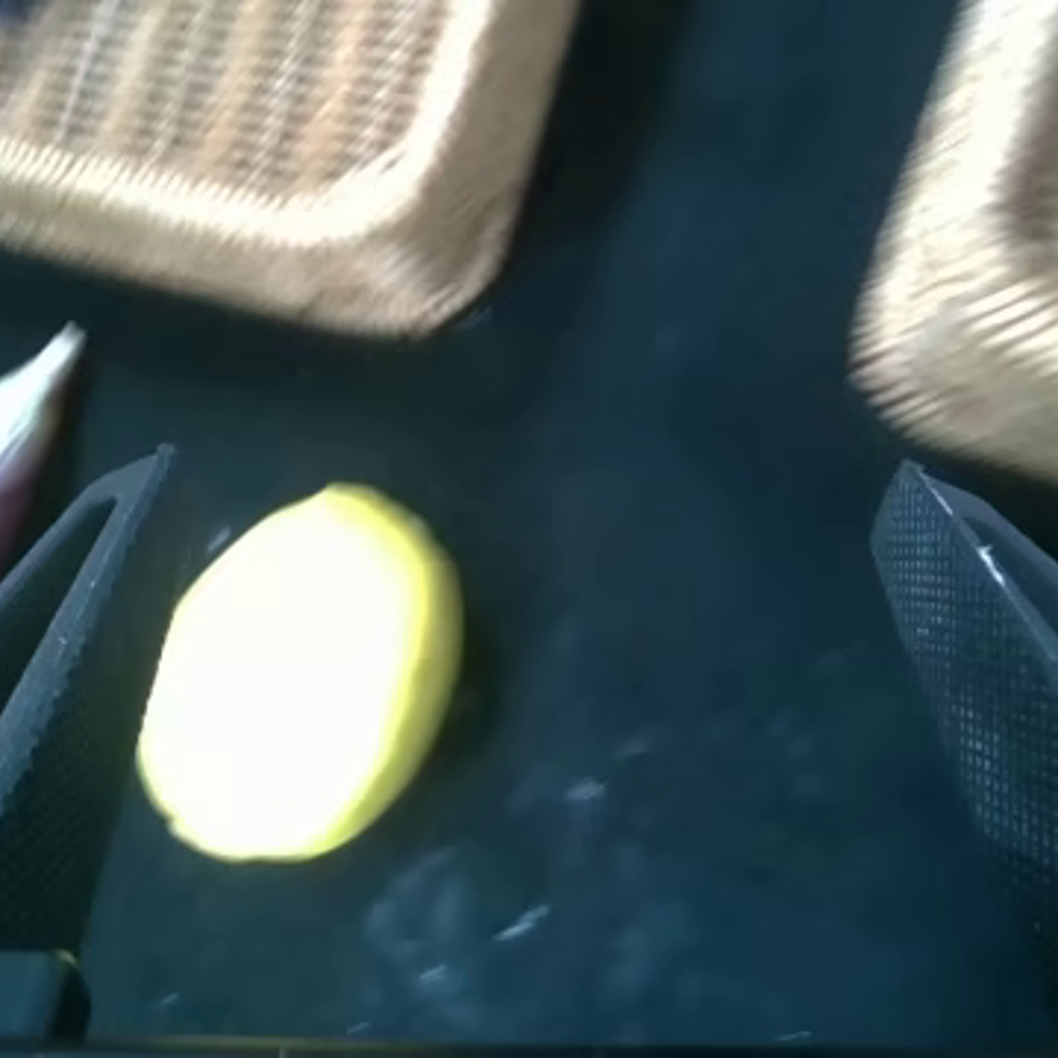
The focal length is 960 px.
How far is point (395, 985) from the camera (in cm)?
23.6
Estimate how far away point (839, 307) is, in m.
0.229
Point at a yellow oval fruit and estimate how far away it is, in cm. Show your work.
Position in the image: (312, 633)
Edges: (250, 856), (361, 488)
Size in the image = √((361 - 250)² + (856 - 488)²) = 384 px
Actual size ≈ 8.2 cm
Distance = focal length · actual size / size in the image = 960 · 8.2 / 384 = 20.5 cm
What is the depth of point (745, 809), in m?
0.224
